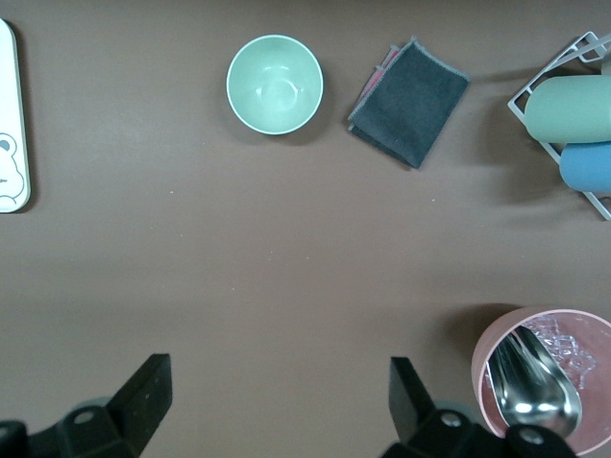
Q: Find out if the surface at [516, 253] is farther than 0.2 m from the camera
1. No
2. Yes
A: 2.
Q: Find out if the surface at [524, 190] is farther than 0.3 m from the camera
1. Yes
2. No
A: 1.
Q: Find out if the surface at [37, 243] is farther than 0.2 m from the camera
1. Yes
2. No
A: 1.
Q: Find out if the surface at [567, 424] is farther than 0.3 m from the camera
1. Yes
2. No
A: 1.
